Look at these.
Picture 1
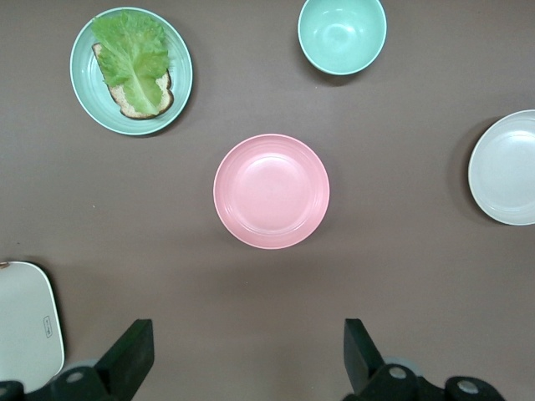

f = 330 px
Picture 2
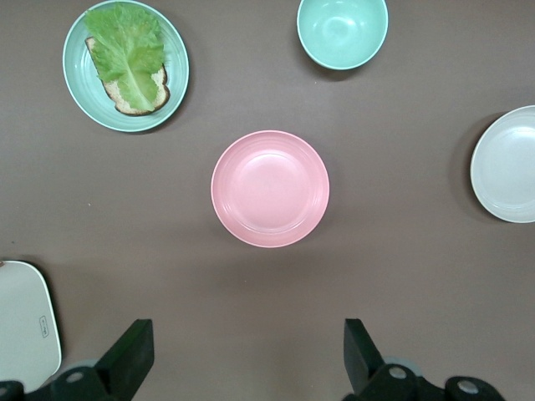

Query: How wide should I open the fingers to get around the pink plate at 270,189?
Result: 0.198 metres
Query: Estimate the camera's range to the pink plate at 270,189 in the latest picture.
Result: 0.559 metres
